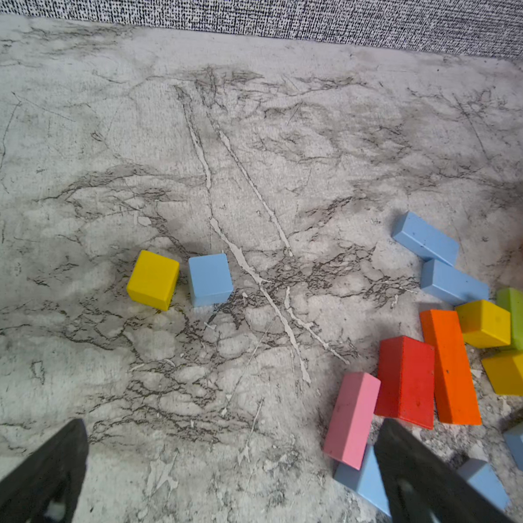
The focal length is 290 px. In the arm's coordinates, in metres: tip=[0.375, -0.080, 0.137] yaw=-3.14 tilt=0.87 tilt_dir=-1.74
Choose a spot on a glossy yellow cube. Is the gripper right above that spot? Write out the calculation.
Glossy yellow cube: at (152, 280)
Spot straight below the gripper: (191, 410)
Error right in the picture ≈ -0.033 m
Error up in the picture ≈ 0.080 m
Picture right, in the arm's axes = (cos(yaw), sin(yaw)) = (cos(-3.14), sin(-3.14)) = (-1.000, -0.002)
Picture up, in the arm's axes = (-sin(yaw), cos(yaw)) = (0.002, -1.000)
Move = error right · picture right + error up · picture up = -0.033 · (-1.000, -0.002) + 0.080 · (0.002, -1.000) = (0.033, -0.080) m
Goal = tip + move = (0.375, -0.080) + (0.033, -0.080) = (0.408, -0.160) m
Distance to move = √(0.033² + (-0.080)²) = 0.087 m
Lined up (within 0.02 m)? 0.087 ≥ 0.02, so no
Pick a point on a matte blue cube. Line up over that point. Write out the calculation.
Matte blue cube: at (209, 278)
Spot straight below the gripper: (191, 410)
Error right in the picture ≈ 0.007 m
Error up in the picture ≈ 0.083 m
Picture right, in the arm's axes = (cos(yaw), sin(yaw)) = (cos(-3.14), sin(-3.14)) = (-1.000, -0.002)
Picture up, in the arm's axes = (-sin(yaw), cos(yaw)) = (0.002, -1.000)
Move = error right · picture right + error up · picture up = 0.007 · (-1.000, -0.002) + 0.083 · (0.002, -1.000) = (-0.007, -0.083) m
Goal = tip + move = (0.375, -0.080) + (-0.007, -0.083) = (0.368, -0.163) m
Distance to move = √((-0.007)² + (-0.083)²) = 0.083 m
Lined up before the move (within 0.02 m)? 0.083 ≥ 0.02, so no
